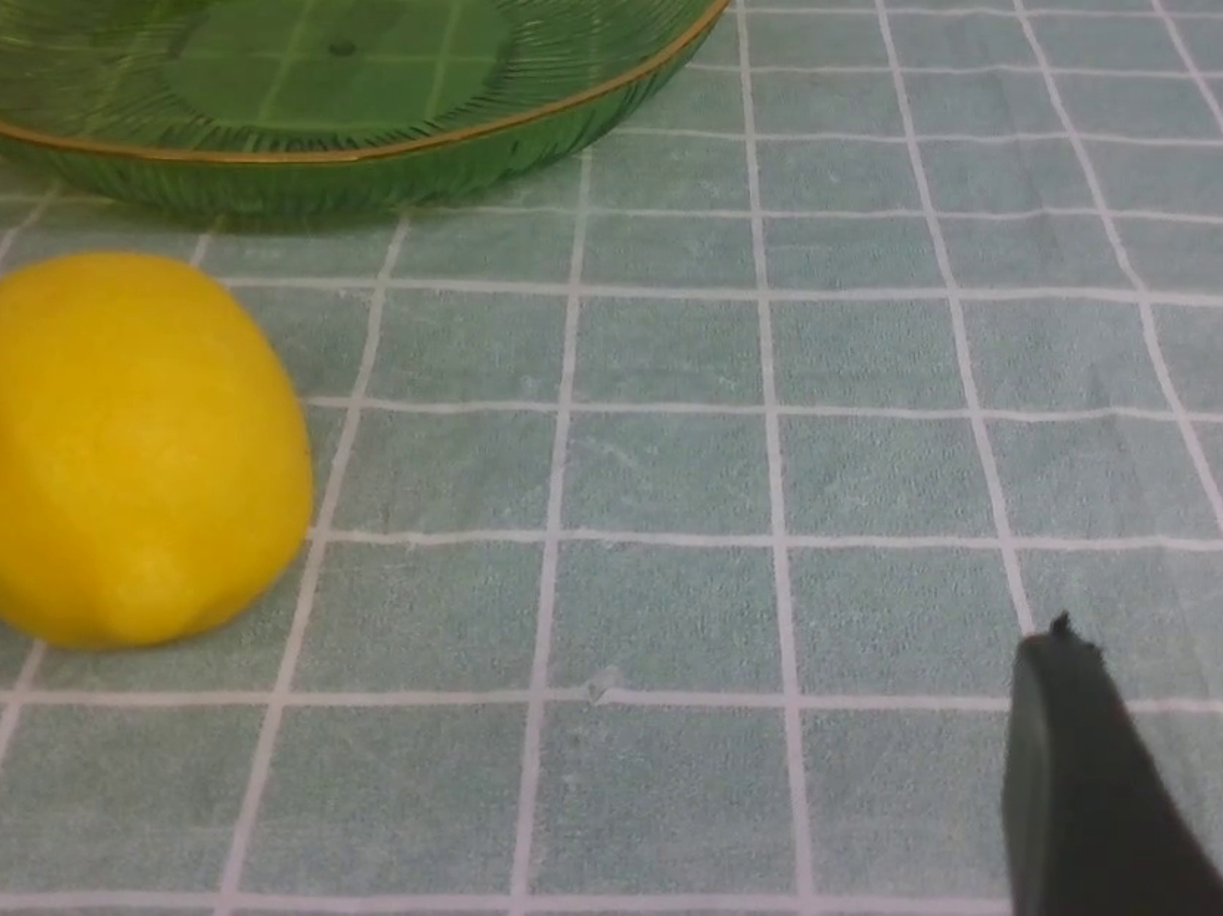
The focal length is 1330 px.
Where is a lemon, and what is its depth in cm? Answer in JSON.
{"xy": [111, 432], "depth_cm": 23.1}
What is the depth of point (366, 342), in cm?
32.8
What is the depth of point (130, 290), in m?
0.251
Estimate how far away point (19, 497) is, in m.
0.228
